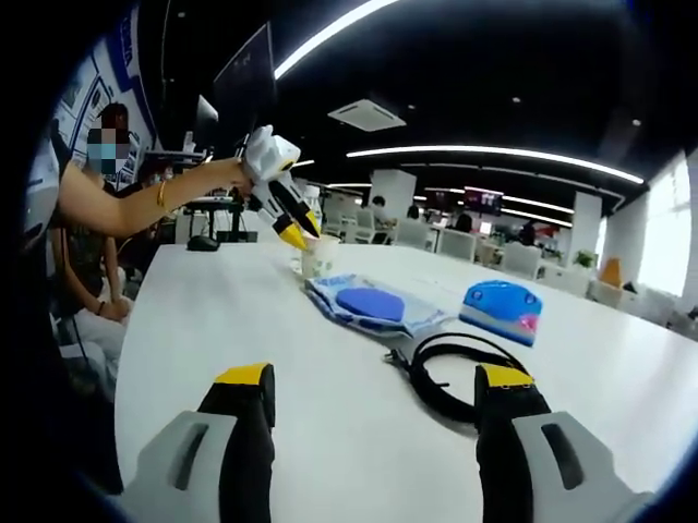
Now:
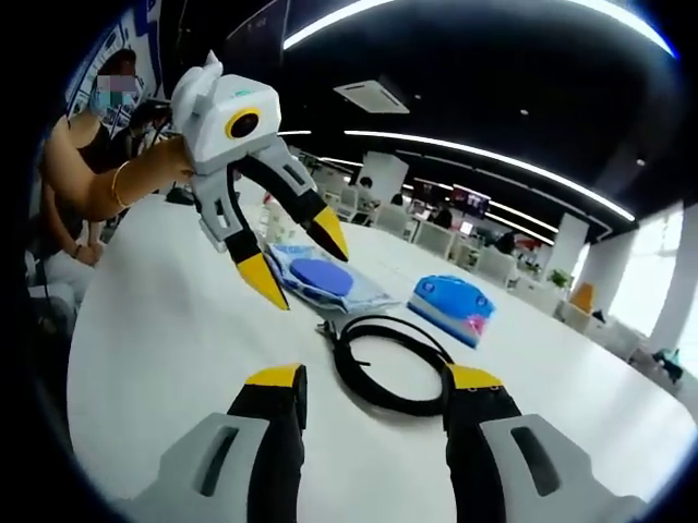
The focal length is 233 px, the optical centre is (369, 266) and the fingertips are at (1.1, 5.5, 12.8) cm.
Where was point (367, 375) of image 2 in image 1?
[451, 396]
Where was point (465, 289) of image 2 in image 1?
[512, 290]
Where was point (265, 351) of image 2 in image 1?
[332, 384]
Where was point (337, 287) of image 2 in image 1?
[391, 312]
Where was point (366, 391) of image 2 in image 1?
[454, 411]
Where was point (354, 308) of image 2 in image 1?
[418, 331]
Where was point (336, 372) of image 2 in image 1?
[418, 398]
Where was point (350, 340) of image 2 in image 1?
[423, 364]
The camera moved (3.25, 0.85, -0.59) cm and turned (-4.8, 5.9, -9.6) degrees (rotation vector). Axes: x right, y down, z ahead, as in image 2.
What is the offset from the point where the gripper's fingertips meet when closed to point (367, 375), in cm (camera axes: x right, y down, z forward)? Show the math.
In image 1: (451, 396)
Lens distortion: too large to triangulate
Depth ≈ 17.0 cm
Right of the camera ≈ -0.2 cm
Down from the camera ≈ 8.7 cm
From the fingertips = (right, down, depth) − fingertips = (-0.2, 8.7, 17.0) − (1.1, 5.5, 12.8) = (-1.3, 3.2, 4.2) cm
Between the fingers? no
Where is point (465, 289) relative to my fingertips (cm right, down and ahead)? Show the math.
In image 1: (512, 290)
Lens distortion: too large to triangulate
Depth ≈ 34.1 cm
Right of the camera ≈ 14.8 cm
Down from the camera ≈ 3.6 cm
From the fingertips = (right, down, depth) − fingertips = (14.8, 3.6, 34.1) − (1.1, 5.5, 12.8) = (13.7, -1.9, 21.3) cm
Between the fingers? no
